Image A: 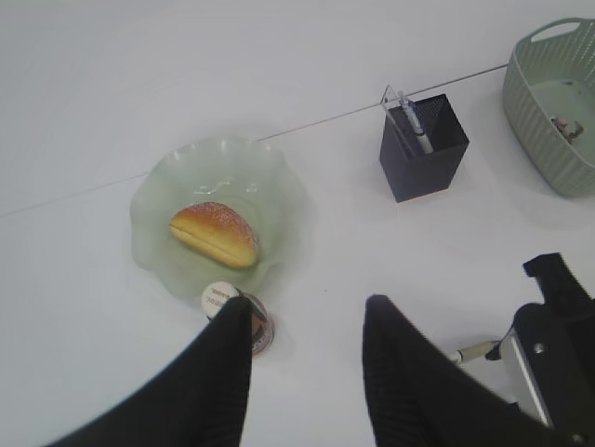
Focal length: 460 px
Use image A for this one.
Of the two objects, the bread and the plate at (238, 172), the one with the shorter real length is the bread.
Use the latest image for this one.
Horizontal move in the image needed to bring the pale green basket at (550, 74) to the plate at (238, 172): left.
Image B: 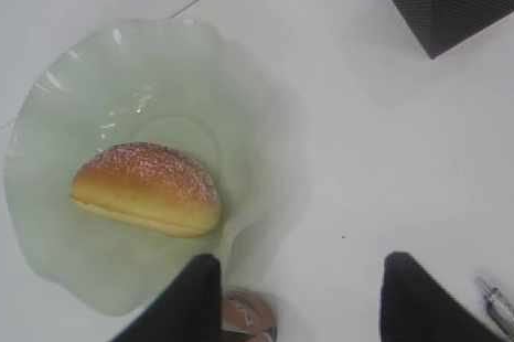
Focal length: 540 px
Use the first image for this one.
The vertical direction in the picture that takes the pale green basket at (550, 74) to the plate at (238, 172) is down.
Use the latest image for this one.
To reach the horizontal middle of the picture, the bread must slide right.
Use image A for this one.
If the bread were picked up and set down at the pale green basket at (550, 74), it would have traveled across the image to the right.
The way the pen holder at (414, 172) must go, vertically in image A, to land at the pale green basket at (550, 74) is up.
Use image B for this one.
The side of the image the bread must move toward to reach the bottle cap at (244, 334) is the right.
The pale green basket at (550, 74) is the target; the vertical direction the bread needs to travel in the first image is up.
